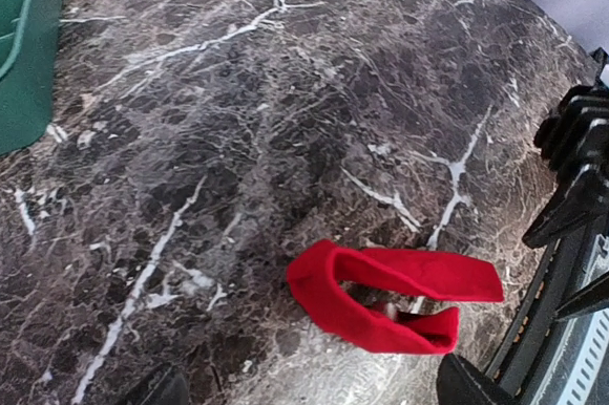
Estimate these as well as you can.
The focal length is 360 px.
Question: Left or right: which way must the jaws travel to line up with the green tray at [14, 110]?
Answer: left

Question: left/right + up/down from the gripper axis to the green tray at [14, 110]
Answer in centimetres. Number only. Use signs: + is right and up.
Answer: [-18.9, 6.0]

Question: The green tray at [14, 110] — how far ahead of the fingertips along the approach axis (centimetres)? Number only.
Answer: 11.9

